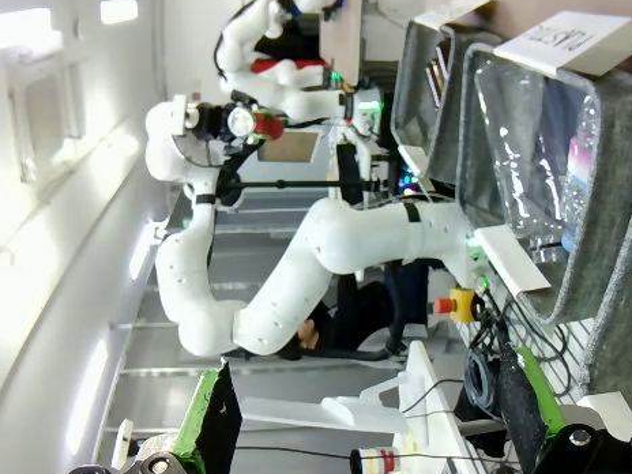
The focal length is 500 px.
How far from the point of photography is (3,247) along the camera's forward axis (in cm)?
233.0

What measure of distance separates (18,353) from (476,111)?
2.667 m

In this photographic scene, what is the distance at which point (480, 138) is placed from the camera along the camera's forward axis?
0.583 metres

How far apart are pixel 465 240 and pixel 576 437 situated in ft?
2.704

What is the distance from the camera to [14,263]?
244.6cm

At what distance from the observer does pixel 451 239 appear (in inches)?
34.79

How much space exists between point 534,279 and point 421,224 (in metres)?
0.463

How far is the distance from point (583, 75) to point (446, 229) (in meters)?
0.566

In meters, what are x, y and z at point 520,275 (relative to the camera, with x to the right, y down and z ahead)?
(0.186, 0.034, 0.425)

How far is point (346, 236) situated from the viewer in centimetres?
84.9

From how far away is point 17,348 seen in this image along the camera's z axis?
7.676ft

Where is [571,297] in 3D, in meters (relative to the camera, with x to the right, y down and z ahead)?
(0.197, 0.046, 0.348)

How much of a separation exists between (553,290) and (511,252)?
6.5 cm

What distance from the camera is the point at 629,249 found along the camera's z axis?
26.2 cm

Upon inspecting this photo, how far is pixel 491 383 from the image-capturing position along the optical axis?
0.755 meters

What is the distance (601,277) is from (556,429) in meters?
0.296

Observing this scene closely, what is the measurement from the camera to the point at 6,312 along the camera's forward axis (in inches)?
90.91

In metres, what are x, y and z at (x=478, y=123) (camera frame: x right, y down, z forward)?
(0.198, -0.141, 0.577)
